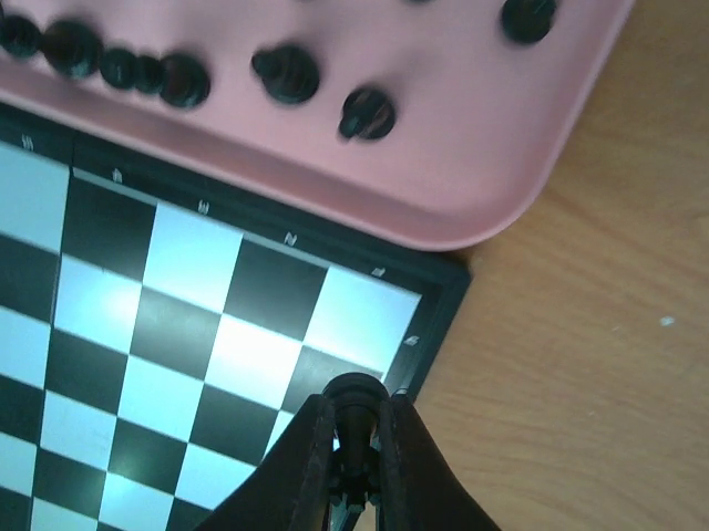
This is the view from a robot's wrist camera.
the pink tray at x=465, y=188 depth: 15.0 cm
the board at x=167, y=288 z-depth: 15.9 cm
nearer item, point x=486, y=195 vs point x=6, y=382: Point x=486, y=195
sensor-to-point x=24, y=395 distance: 18.2 cm
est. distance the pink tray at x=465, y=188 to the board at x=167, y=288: 11.3 cm
